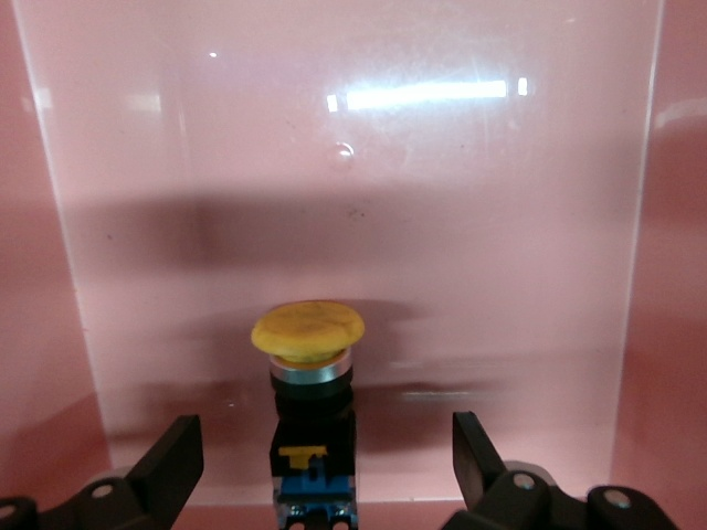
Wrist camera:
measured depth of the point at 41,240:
0.156 meters
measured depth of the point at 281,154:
0.154 meters
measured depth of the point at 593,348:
0.170 meters
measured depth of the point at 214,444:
0.185 meters
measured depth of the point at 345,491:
0.150 meters
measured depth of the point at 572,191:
0.155 meters
